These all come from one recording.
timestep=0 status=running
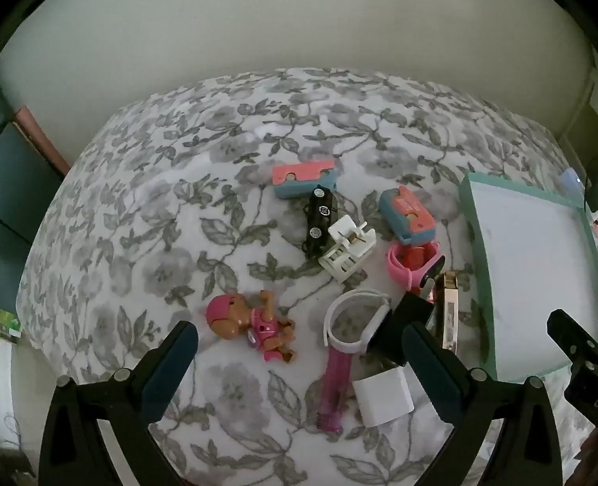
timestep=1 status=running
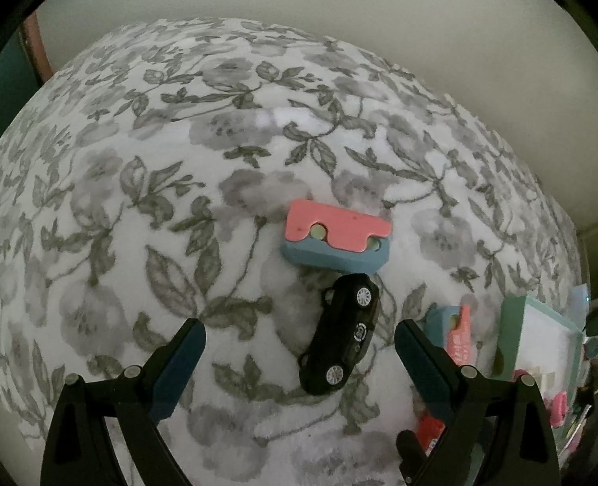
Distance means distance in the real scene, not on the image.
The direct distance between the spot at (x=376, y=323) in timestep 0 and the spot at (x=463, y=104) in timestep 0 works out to 0.45 m.
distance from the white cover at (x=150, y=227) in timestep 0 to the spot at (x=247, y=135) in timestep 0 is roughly 0.18 m
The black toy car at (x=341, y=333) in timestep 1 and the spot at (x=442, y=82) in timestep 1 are 0.42 m apart.
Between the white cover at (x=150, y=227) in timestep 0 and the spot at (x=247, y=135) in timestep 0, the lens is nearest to the white cover at (x=150, y=227) in timestep 0.
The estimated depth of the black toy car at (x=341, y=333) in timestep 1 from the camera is 0.12 m.
